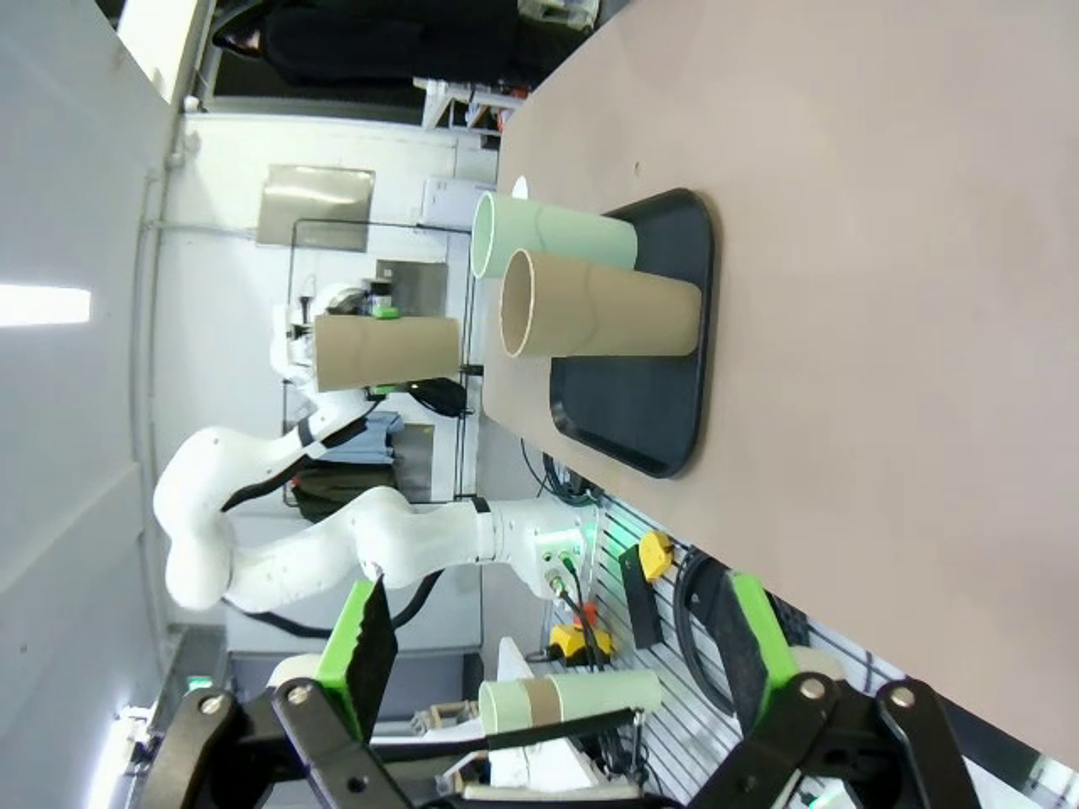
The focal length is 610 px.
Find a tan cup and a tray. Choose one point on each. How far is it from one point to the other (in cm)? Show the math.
Tan cup: pixel (567, 307), depth ≈ 44.0 cm
Tray: pixel (631, 408), depth ≈ 61.8 cm
Gap across the image ≈ 10.1 cm
Depth gap = 61.8 − 44.0 = 17.8 cm
Total distance = √(gap across the image² + depth gap²) = √(10.1² + 17.8²) = 20.5 cm
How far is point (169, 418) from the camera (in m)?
3.804
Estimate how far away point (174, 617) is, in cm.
402.4
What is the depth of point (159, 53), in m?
2.977
